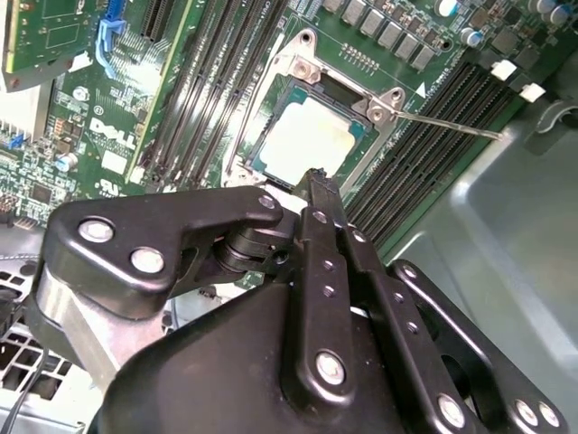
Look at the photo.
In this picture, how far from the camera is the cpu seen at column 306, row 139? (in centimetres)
about 19.6 cm

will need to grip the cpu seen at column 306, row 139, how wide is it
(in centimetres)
about 4.3 cm

